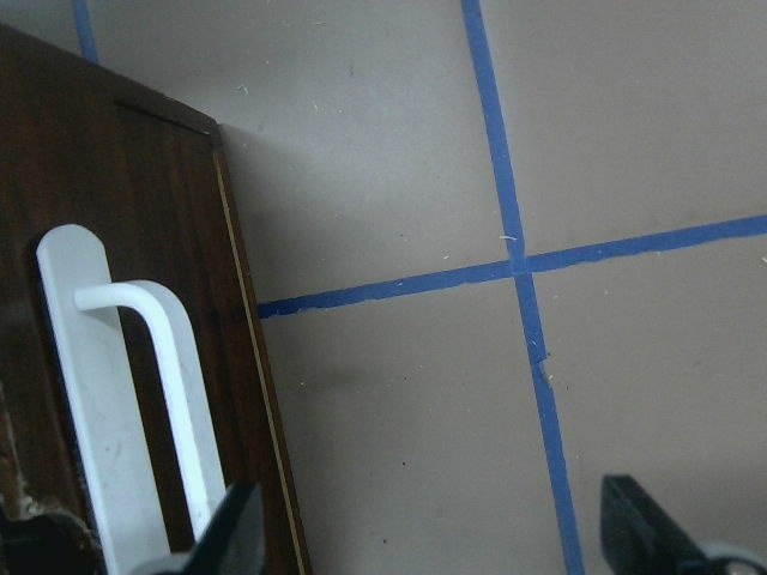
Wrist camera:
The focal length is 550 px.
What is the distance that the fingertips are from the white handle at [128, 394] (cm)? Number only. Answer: 11.0
